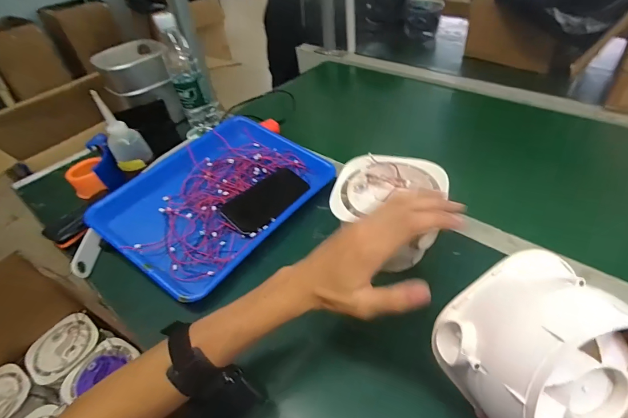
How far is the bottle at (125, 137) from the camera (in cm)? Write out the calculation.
Opposite edges: (90, 90), (143, 169)
True span ~ 16.7 cm
Span in the image = sqrt((143 - 90)**2 + (169 - 90)**2) = 95 px
Focal length ~ 350 px
Distance = focal length * true span / span in the image = 350 * 16.7 / 95 = 61.5 cm
